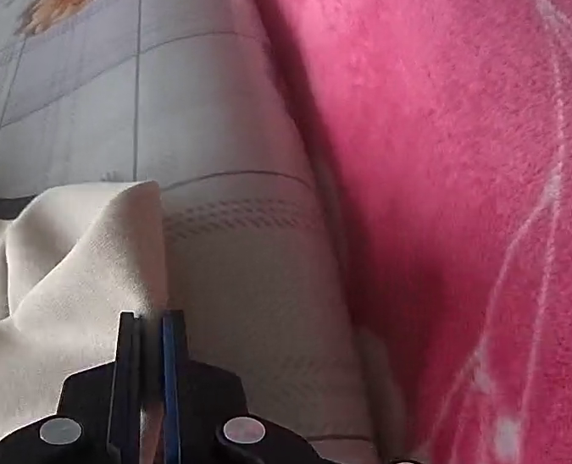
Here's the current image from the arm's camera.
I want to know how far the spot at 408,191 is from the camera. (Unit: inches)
6.6 in

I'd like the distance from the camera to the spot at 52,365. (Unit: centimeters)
14.0 cm

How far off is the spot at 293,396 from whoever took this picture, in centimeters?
14.2 cm

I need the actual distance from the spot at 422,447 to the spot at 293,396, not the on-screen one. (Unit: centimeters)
4.1 cm

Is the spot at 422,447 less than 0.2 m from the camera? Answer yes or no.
Yes

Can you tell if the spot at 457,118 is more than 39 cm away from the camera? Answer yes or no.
No

